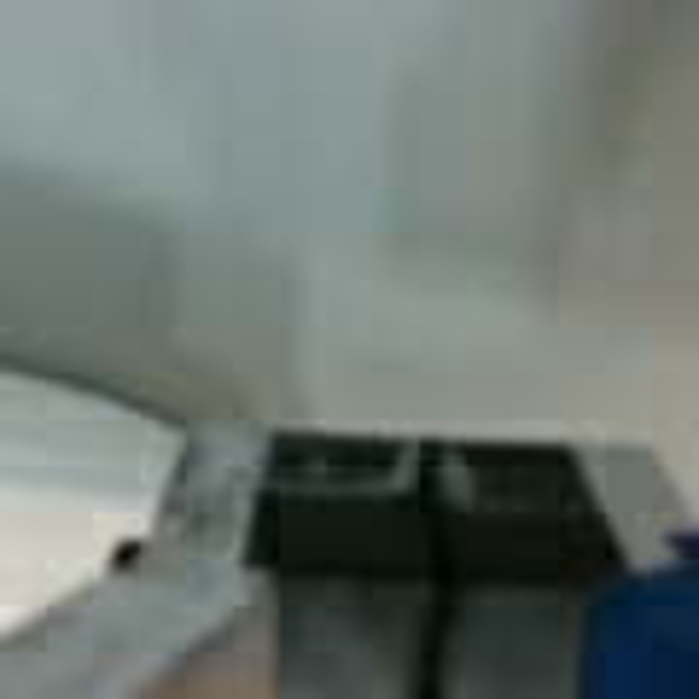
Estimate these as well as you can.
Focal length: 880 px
Operator: How distant is the spot at x=8, y=352 from the bare grey table located at x=381, y=206?
Robot: Just about 39 mm.
Operator: Checking: how far is the bare grey table located at x=381, y=206 from my camera right now?
Robot: It's 76 mm away.
Operator: How far is the spot at x=498, y=235 from the spot at x=166, y=113?
Robot: Somewhere around 30 mm.
Operator: Tell me if the spot at x=32, y=101 is beyond 100 mm from the camera.
Robot: no
